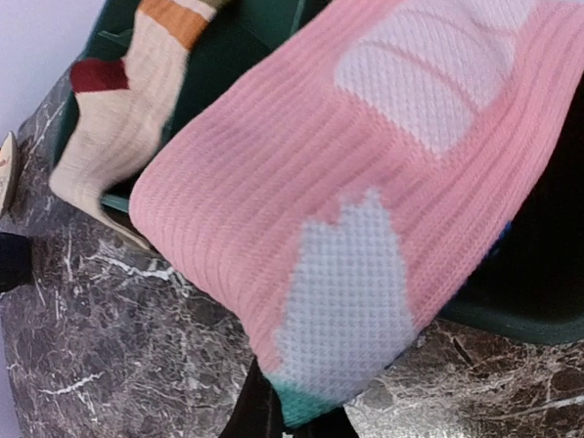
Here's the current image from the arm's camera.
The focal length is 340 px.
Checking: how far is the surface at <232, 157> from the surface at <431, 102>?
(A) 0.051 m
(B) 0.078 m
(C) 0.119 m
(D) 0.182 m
A
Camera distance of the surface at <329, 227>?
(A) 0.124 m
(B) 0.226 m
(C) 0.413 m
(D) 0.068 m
D
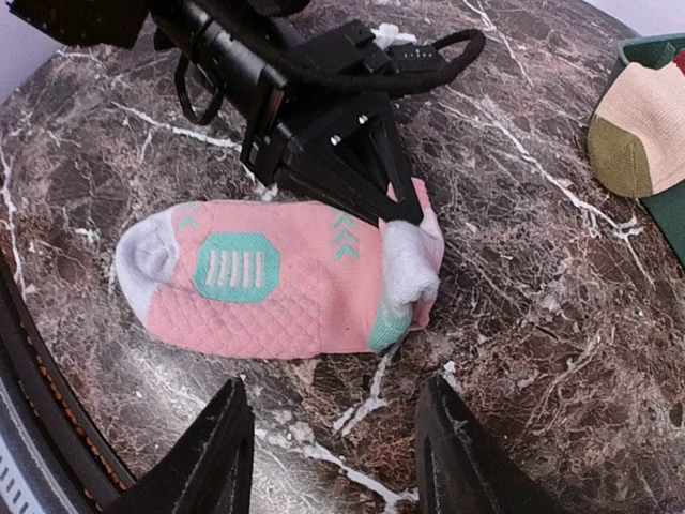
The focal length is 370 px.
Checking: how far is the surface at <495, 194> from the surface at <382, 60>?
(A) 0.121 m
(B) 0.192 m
A
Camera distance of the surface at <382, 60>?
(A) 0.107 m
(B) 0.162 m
B
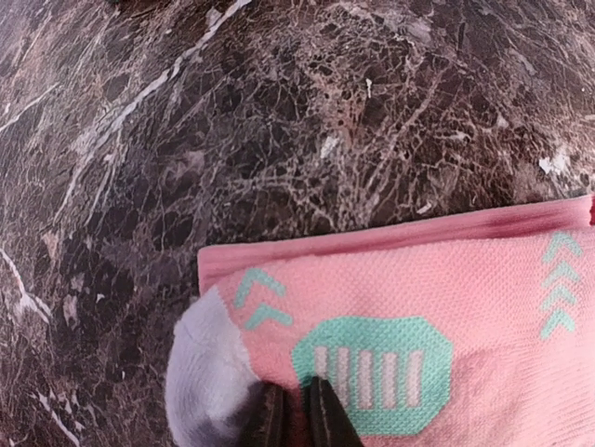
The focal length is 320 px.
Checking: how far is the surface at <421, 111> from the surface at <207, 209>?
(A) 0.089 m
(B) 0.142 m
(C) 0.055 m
A
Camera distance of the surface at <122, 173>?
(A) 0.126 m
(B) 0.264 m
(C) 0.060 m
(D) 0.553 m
A
